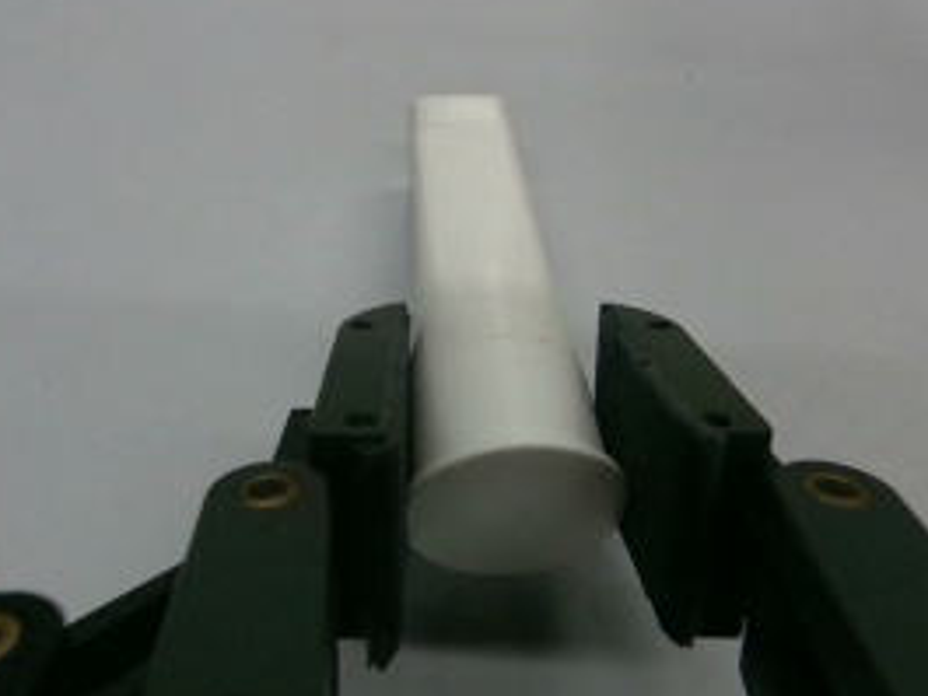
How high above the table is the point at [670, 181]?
It's 0.000 m up.

